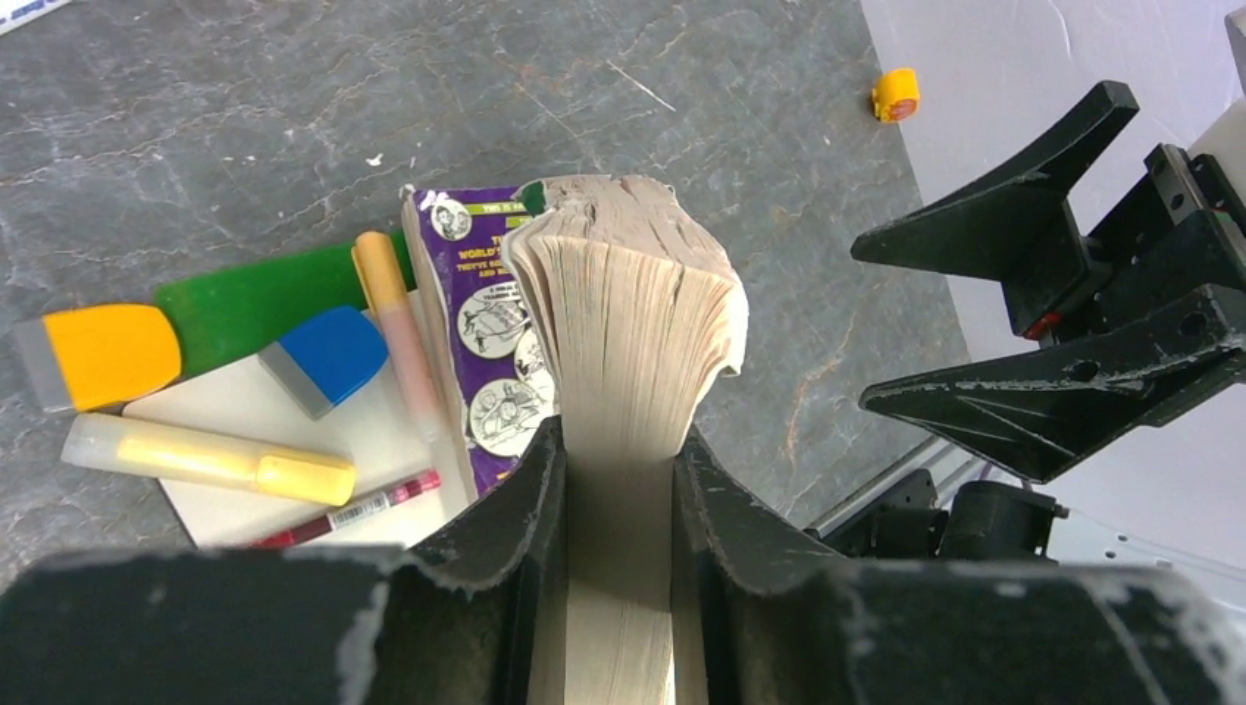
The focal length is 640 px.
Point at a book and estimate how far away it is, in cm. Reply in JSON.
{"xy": [625, 275], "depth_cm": 11.0}
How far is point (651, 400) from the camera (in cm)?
11.6
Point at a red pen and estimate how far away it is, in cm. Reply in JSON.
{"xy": [426, 481], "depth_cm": 34.9}
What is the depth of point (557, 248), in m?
0.110
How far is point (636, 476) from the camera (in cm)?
12.0
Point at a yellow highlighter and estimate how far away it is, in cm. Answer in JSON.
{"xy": [115, 444], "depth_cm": 27.6}
